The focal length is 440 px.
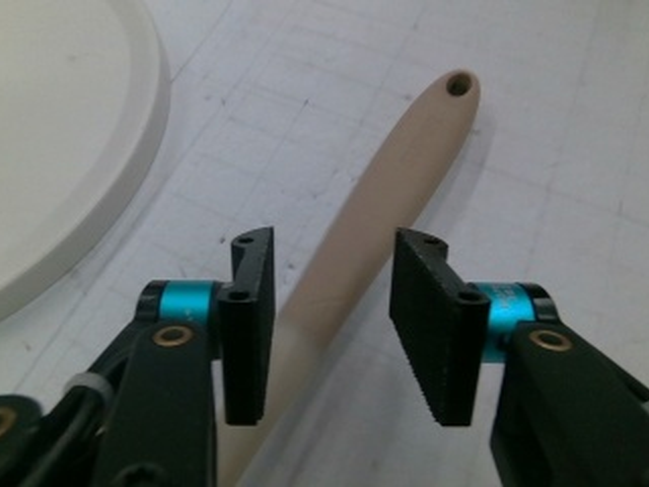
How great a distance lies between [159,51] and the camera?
0.17 m

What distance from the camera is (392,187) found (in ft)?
0.47

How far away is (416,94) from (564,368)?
5.48 inches

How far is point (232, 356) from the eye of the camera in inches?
2.95

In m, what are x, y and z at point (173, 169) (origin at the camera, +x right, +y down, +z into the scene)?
(-0.056, -0.027, 0.159)

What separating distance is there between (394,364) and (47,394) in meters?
0.10

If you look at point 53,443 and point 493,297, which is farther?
point 493,297

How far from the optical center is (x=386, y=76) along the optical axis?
18.4 centimetres

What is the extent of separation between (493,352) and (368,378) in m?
0.06

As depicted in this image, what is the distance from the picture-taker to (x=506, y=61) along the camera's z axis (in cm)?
19.0

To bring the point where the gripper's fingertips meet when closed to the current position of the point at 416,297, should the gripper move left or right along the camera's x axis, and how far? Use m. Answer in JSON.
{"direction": "right", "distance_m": 0.017}

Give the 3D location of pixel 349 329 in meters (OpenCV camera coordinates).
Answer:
(0.007, 0.026, 0.136)

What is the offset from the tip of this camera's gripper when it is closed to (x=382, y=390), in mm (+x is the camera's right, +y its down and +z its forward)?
(15, 35, 14)

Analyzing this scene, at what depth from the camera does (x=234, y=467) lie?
0.12 meters

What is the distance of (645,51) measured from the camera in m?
0.20

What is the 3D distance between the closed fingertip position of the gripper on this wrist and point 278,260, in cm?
3.5

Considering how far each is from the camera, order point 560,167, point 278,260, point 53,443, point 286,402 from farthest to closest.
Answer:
point 560,167 → point 278,260 → point 286,402 → point 53,443

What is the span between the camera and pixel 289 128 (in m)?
0.17

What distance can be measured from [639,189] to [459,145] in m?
0.07

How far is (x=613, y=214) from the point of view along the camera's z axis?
0.16 meters

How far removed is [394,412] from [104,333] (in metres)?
0.09

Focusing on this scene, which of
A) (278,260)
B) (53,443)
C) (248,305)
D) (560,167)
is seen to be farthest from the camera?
(560,167)

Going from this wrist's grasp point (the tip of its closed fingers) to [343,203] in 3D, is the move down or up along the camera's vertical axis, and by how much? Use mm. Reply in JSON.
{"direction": "up", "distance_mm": 21}

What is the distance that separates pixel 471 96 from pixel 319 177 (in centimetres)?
6.2

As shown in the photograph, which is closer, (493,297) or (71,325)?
(493,297)

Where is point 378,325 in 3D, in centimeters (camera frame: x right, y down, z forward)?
(1.6, 2.5, 13.6)
